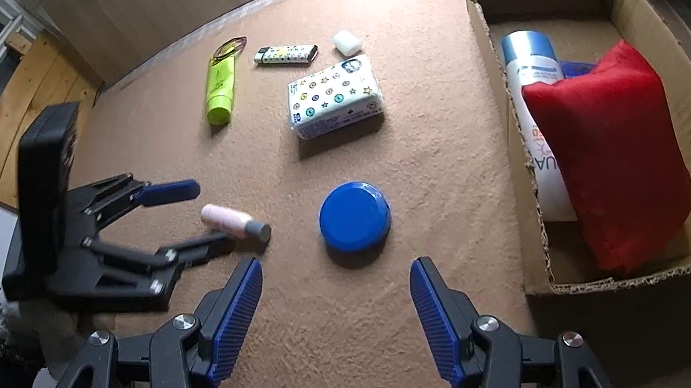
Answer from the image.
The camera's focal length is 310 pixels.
Interpolating halfway from the blue round lid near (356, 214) toward the bottle near (530, 59), is the new point to the right or left of where you started?
A. right
B. left
A
Scanning the image right to left, which of the bottle near (530, 59) or the blue round lid would the arm reach last?
A. the bottle
B. the blue round lid
B
If you scatter-plot the objects' pixel coordinates on matplotlib's default y-up axes without inverting them, which of the bottle near (530, 59) or the blue round lid is plotted higher?
A. the blue round lid
B. the bottle
A
Calling sorted(objects, key=lambda o: o.y) on pixel coordinates with y pointing down, which is last, the bottle near (530, 59) or the blue round lid?
A. the bottle
B. the blue round lid
B
